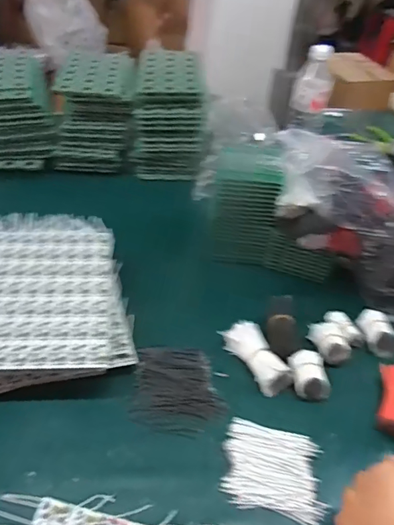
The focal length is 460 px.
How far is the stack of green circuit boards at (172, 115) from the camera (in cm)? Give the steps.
Endpoints: (172, 50), (165, 180)
True size: about 26.1 cm
Apparent size = sqrt((172 - 165)^2 + (180 - 50)^2) = 130 px
Distance = focal length * true size / apparent size = 460 * 26.1 / 130 = 92.4 cm
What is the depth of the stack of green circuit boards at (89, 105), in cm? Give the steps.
Endpoints: (93, 53), (93, 173)
True size: about 24.0 cm
Apparent size = 173 - 53 = 120 px
Distance = focal length * true size / apparent size = 460 * 24.0 / 120 = 92.0 cm
